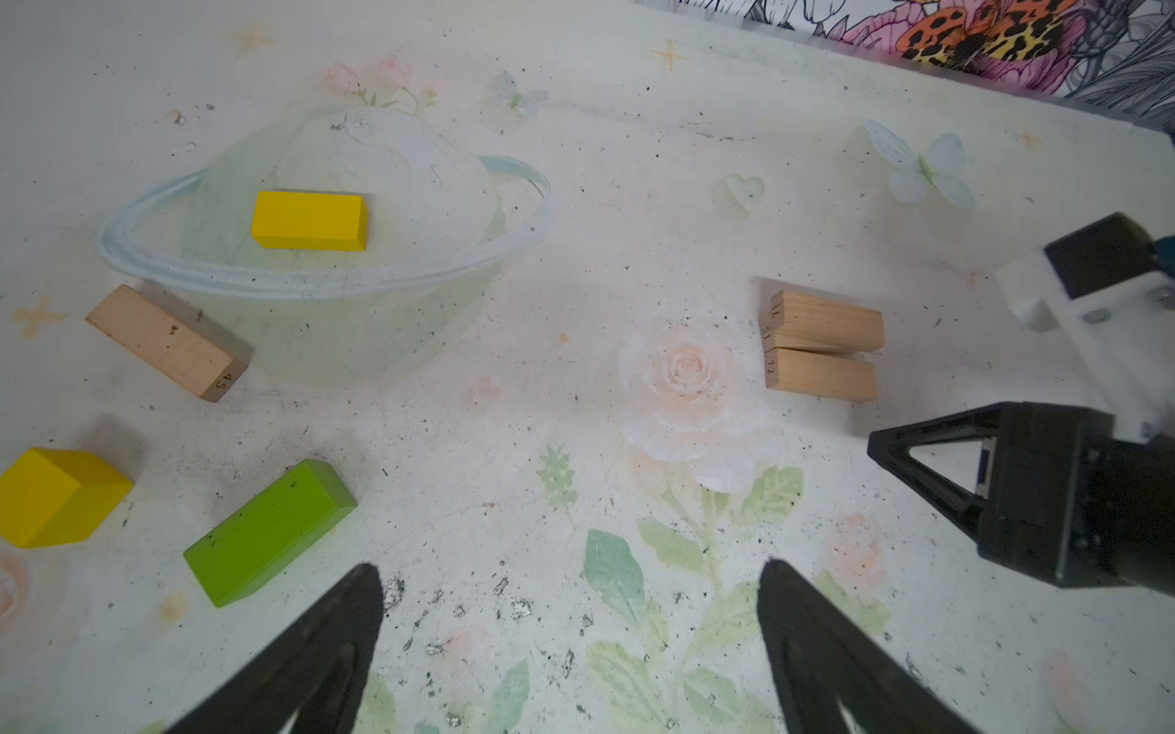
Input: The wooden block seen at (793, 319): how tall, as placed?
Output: 0.030m.
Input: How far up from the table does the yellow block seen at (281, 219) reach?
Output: 0.015m.
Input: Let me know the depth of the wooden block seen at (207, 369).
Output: 0.224m.
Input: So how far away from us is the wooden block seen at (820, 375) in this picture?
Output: 0.283m.
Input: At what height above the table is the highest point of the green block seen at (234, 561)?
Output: 0.030m.
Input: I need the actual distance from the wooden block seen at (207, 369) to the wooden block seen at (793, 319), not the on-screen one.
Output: 0.349m.
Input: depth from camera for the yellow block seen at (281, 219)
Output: 0.253m.
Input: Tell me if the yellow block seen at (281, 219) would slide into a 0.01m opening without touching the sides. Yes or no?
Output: No.
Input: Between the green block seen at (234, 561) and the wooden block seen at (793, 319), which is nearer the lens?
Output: The green block.
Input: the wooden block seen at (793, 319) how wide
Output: 0.034m.
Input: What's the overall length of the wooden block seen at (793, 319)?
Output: 0.081m.
